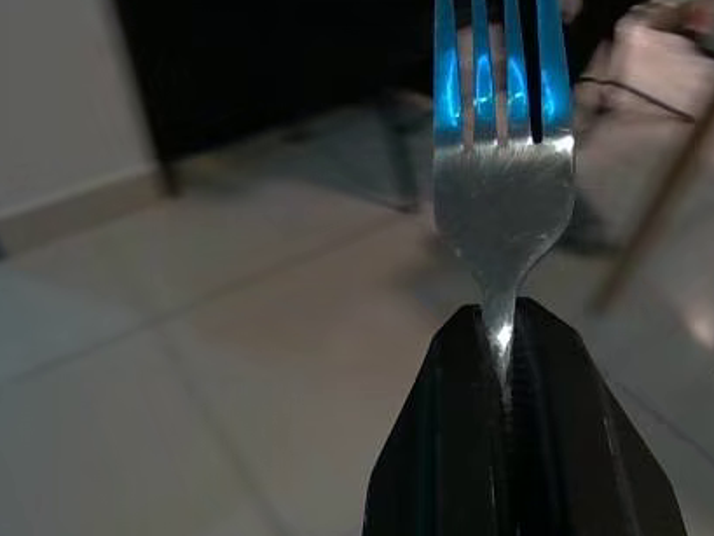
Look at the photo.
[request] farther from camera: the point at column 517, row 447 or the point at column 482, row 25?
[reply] point at column 482, row 25
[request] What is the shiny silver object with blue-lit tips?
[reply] A metal fork
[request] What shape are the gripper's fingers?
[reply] They are angular and taper toward their tips.
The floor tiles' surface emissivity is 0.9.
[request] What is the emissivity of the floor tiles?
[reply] 0.9
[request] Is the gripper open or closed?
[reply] It is closed on the handle of a fork.
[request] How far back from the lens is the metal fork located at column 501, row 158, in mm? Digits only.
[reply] 113
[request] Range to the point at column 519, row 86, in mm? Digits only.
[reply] 117
